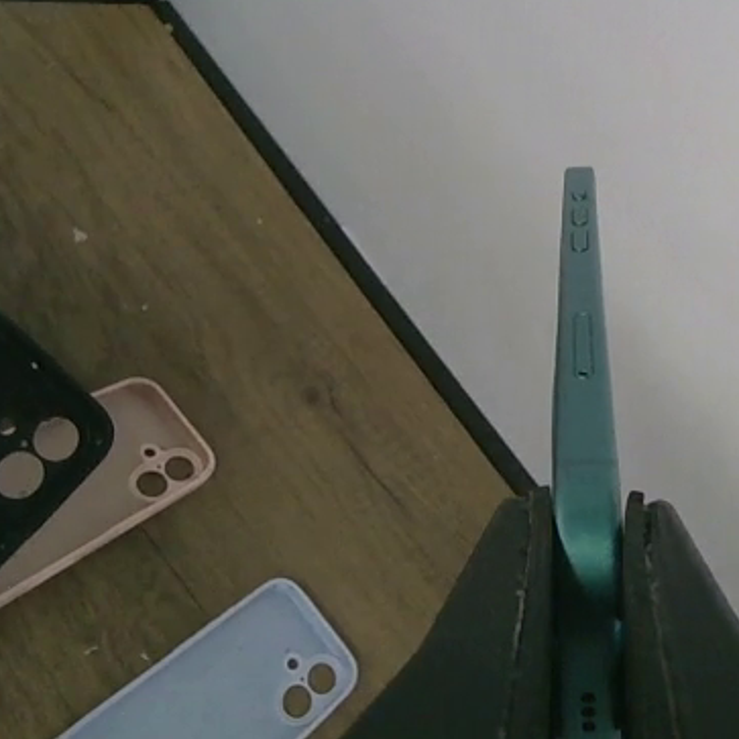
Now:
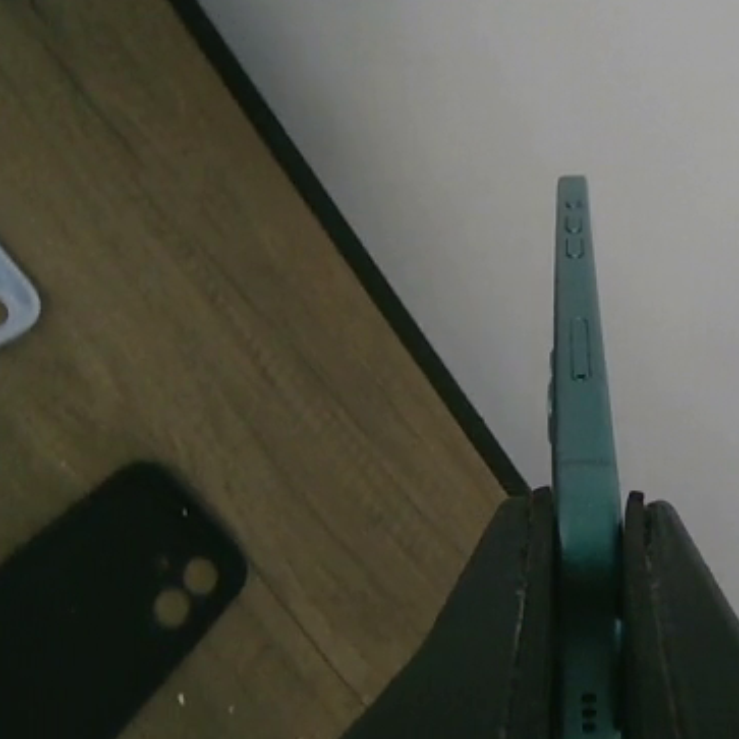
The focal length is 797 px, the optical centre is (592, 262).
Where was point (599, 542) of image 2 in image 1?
on the gripper
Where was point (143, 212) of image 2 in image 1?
[417, 563]
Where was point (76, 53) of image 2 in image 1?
[362, 436]
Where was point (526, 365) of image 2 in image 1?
out of view
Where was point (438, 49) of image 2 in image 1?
[631, 386]
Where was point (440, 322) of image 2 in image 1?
hidden
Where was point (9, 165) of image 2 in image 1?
[327, 547]
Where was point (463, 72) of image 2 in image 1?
[653, 403]
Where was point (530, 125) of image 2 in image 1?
[716, 444]
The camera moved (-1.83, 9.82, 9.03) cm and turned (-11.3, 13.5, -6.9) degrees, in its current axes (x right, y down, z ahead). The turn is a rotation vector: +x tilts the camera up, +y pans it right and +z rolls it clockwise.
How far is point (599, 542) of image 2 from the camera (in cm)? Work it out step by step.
In image 1: it moves with the camera, so can't triangulate
Depth by eye ≈ 8.7 cm
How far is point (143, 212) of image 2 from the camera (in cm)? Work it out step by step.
In image 1: (417, 563)
Lens distortion: small
Without the rotation = (417, 563) rotated by (11.3, -13.5, 6.9) degrees = (193, 377)
Shift in y = 377 − 212 = 165 px
Pixels from centre = 377 − 262 = 115 px
Depth = (focal length × move down − pixels from centre × move ahead) ÷ shift = (797 × 9.82 − 115 × 9.03) ÷ 165 = (7826.54 − 1038.45) ÷ 165 = 6788.09 ÷ 165 = 41.1 cm
